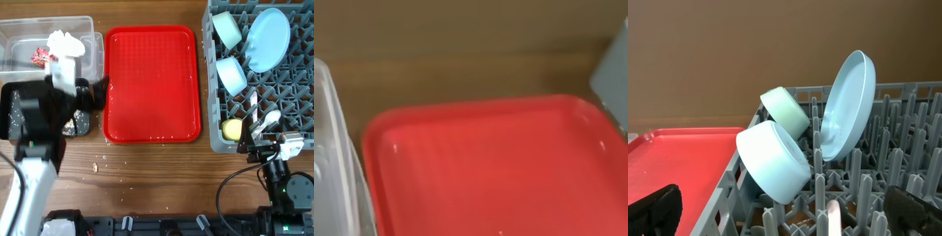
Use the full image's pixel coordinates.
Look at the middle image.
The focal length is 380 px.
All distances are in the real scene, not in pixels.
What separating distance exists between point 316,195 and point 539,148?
0.240m

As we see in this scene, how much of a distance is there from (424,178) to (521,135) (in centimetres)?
13.2

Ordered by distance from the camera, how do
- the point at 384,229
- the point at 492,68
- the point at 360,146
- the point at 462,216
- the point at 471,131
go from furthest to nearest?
1. the point at 492,68
2. the point at 471,131
3. the point at 360,146
4. the point at 462,216
5. the point at 384,229

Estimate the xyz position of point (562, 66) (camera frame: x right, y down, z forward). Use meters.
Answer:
(0.138, -0.076, 0.570)

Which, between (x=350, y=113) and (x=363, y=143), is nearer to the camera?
(x=363, y=143)

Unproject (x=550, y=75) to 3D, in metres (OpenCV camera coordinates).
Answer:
(0.114, -0.060, 0.546)

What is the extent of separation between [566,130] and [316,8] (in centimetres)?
31.9

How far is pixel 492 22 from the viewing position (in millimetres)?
523

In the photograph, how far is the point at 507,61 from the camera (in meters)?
0.553

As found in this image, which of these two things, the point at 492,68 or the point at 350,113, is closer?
the point at 350,113

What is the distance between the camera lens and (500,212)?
35.7 centimetres

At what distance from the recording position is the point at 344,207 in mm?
220

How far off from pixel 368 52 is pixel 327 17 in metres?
0.067

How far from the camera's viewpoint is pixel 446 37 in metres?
0.515

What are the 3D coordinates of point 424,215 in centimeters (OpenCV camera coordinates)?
(-4.3, 9.0, 34.0)

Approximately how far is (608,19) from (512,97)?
0.224m

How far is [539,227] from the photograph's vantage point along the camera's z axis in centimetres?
35.2

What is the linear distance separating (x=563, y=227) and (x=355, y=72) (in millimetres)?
309

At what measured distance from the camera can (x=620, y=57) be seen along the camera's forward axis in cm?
49.1

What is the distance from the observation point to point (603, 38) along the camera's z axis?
2.009ft

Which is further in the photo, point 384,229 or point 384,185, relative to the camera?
point 384,185

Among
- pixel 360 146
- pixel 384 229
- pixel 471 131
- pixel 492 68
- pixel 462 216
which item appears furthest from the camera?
pixel 492 68

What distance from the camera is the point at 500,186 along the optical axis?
380mm
